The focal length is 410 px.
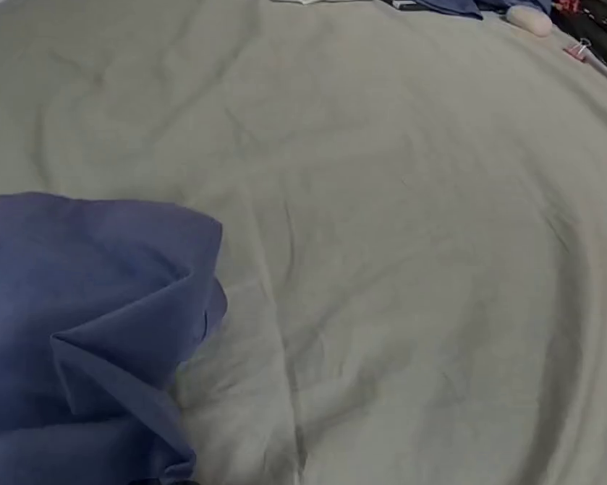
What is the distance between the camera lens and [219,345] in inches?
6.51

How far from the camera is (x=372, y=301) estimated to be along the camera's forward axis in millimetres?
183

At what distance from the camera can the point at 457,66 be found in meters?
0.332

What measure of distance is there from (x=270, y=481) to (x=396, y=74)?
0.295 m

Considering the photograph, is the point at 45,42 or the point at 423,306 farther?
the point at 45,42

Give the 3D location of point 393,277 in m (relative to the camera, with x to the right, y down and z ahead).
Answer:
(0.042, 0.015, 0.192)

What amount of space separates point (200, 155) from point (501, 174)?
184mm

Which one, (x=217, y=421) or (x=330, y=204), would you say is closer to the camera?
(x=217, y=421)

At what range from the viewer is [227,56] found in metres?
0.329

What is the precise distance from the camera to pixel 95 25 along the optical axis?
0.425 m

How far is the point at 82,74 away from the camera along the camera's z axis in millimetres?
331

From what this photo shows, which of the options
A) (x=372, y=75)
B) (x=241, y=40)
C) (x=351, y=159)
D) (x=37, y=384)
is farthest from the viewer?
(x=241, y=40)

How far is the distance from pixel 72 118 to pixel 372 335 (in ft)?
0.882

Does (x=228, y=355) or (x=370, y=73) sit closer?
(x=228, y=355)

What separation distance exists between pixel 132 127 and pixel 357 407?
0.750 feet

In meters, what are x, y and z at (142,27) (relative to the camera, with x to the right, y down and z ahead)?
(-0.155, -0.245, 0.398)

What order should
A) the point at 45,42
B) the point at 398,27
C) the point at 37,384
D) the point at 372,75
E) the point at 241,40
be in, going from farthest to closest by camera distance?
the point at 45,42, the point at 398,27, the point at 241,40, the point at 372,75, the point at 37,384

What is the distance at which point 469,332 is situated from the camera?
175 mm

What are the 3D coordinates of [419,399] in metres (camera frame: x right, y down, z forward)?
(0.049, 0.059, 0.156)

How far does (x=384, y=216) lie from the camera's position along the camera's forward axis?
0.216 meters

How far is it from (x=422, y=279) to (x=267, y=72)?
8.01 inches

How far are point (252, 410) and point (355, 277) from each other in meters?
0.076

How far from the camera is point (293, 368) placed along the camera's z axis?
0.161m
